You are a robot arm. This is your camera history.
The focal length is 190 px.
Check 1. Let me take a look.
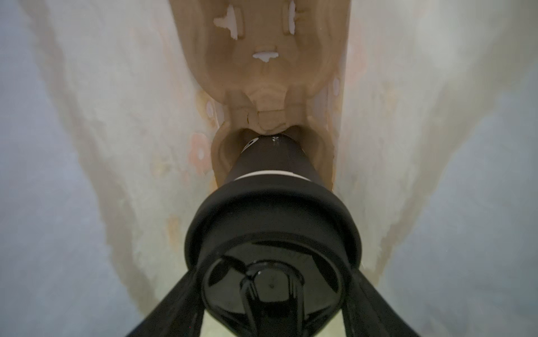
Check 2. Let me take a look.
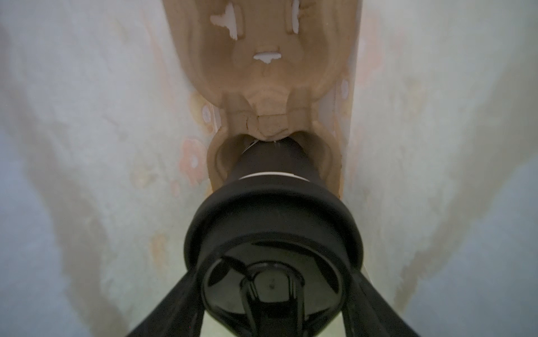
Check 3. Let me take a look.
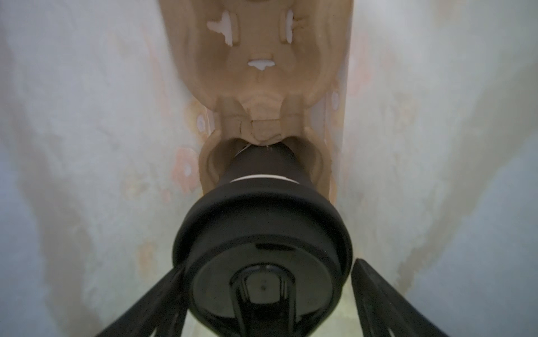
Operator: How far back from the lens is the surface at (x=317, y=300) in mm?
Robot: 84 millimeters
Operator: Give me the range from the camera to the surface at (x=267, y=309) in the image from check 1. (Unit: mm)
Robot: 80 millimeters
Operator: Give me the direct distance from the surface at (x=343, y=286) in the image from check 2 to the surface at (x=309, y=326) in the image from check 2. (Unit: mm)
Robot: 27 millimeters
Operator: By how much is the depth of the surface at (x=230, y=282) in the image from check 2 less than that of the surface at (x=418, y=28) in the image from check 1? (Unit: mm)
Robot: 78 millimeters
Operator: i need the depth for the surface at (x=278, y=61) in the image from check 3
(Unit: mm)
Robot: 148 millimeters
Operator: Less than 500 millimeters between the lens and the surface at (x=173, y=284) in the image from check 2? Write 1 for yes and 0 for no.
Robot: 1
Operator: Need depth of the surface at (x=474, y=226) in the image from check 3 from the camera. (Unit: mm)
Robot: 226 millimeters
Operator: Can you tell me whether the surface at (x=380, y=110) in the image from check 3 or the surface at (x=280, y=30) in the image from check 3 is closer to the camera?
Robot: the surface at (x=280, y=30) in the image from check 3
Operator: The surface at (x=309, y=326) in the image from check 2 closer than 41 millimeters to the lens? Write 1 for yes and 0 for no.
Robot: 0
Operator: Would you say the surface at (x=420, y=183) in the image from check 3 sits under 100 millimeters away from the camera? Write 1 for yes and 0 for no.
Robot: 0
